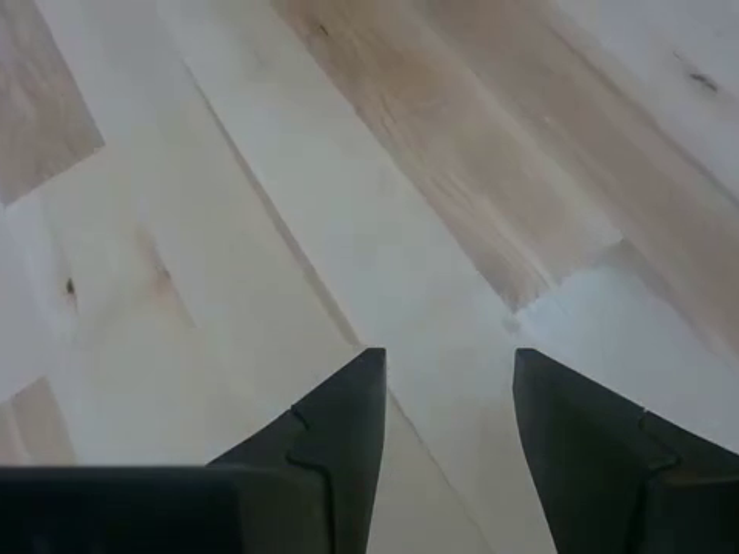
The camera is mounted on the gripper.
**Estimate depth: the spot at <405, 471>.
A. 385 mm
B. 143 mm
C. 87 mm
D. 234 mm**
B

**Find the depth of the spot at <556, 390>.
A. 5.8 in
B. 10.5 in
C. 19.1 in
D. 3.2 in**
D

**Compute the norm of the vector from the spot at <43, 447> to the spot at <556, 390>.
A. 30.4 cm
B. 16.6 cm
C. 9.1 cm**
B

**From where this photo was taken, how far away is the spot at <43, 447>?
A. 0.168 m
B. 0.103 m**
A

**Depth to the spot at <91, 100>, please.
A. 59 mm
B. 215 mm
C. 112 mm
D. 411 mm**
B

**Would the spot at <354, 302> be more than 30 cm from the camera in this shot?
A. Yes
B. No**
B

